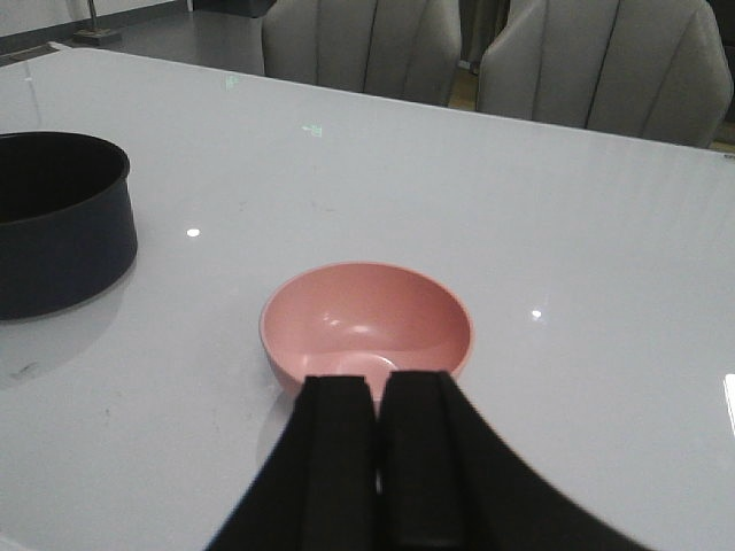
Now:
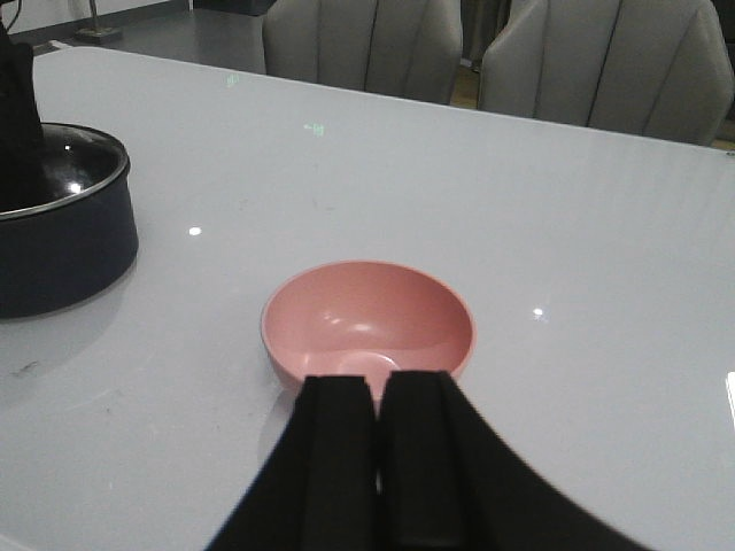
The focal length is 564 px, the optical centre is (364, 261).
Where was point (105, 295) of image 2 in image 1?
[104, 296]
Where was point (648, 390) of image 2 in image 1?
[646, 391]
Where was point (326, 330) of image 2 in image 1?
[325, 331]
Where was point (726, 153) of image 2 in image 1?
[724, 155]
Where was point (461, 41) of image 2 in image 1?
[459, 43]
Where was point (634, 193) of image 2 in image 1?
[632, 195]
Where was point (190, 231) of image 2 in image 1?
[188, 232]
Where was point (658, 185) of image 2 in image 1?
[656, 187]
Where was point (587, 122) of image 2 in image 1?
[585, 124]
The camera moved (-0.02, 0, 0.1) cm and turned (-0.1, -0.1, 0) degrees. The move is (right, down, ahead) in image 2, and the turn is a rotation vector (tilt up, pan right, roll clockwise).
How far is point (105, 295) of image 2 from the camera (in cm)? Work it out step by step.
In image 1: (104, 296)
Lens distortion: small
Corrected for the turn = (104, 296) rotated by (0.1, 0.1, 0) degrees = (105, 295)
Disparity in x = 105 - 105 = 0 px, too small to triangulate
Depth by eye ≈ 45.0 cm
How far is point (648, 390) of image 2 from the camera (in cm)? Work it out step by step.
In image 1: (646, 391)
Lens distortion: small
Corrected for the turn = (646, 391) rotated by (0.1, 0.1, 0) degrees = (647, 390)
Disparity in x = 647 - 648 = -1 px, too small to triangulate
Depth by eye ≈ 39.5 cm
